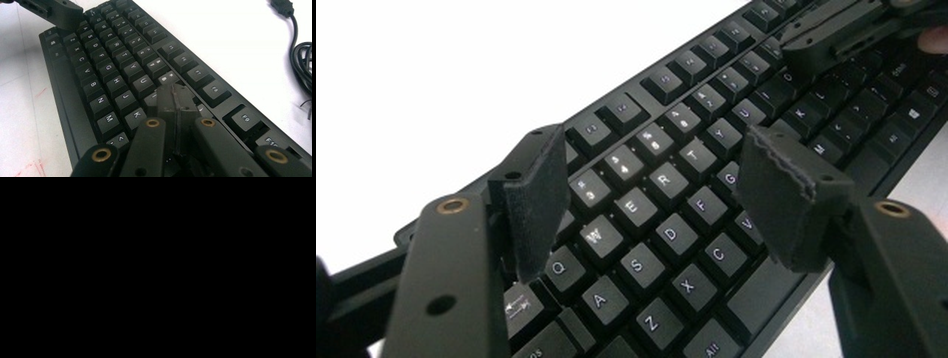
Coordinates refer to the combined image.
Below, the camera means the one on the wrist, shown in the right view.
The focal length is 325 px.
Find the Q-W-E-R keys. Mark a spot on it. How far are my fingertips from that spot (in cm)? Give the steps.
Where the fingertips would meet: at (646, 164), depth: about 10.8 cm
Q-W-E-R keys: at (665, 181), depth: about 14.0 cm
Ahead = object depth - fingertip depth = 14.0 - 10.8 = 3.2 cm
Right of the fingertips: about 1.0 cm
Down from the fingertips: about 0.6 cm
Total distance = sqrt(ahead^2 + right^2 + down^2) = sqrt(3.2^2 + 1.0^2 + 0.6^2) = 3.4 cm
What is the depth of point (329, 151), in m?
0.155
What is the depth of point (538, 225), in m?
0.086
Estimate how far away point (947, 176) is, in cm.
17.9
